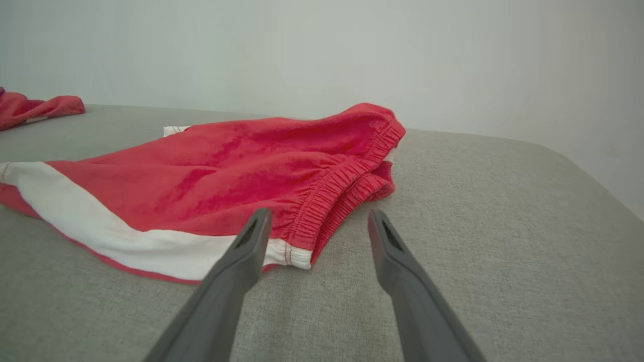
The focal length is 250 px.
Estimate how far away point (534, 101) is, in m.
0.50
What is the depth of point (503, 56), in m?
0.46
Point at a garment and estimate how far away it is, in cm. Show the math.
Position in the image: (153, 202)
Edges: (49, 223), (391, 178)
Size in pixels = √((391 - 49)² + (223 - 178)²) = 345 px
True size ≈ 27.0 cm
Distance from the camera = focal length × true size / size in pixels = 250 × 27.0 / 345 = 19.6 cm
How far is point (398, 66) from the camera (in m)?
0.51
